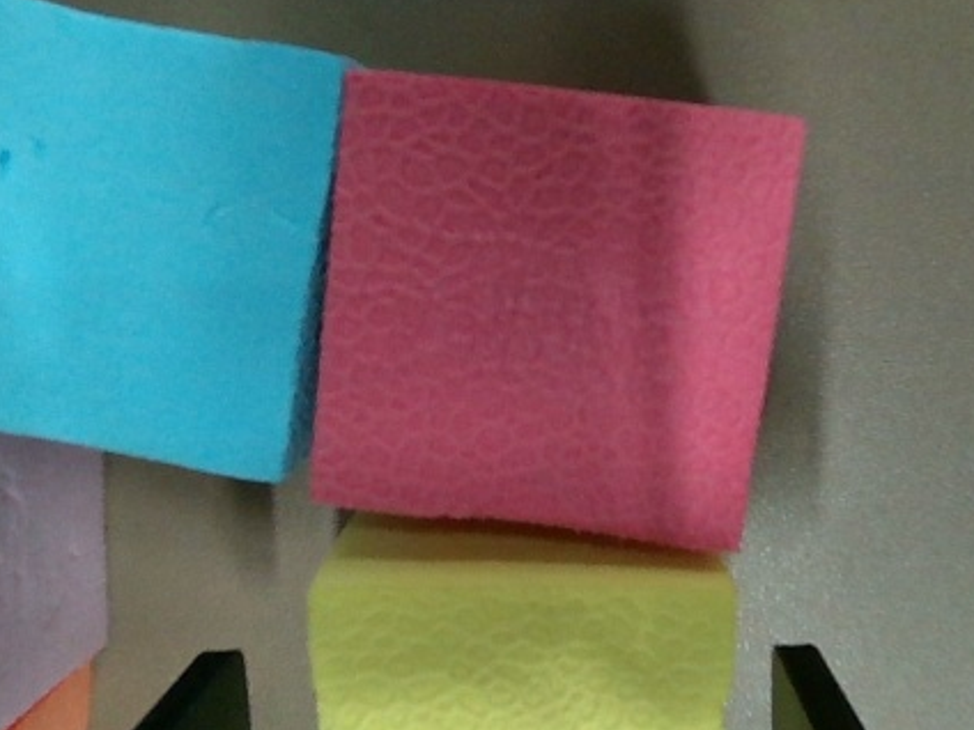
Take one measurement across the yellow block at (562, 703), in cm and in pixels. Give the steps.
Real span ≈ 5.6 cm
Edge pixels: (318, 703), (724, 703)
Apparent span = 724 - 318 = 406 px
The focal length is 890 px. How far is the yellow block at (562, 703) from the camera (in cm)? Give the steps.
Distance from the camera = focal length · real span / apparent span = 890 · 5.6 / 406 = 12.3 cm
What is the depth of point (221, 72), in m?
0.115
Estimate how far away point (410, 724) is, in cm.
12.2
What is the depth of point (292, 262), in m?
0.118
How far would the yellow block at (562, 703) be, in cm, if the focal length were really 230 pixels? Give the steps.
Distance from the camera = focal length · real span / apparent span = 230 · 5.6 / 406 = 3.2 cm
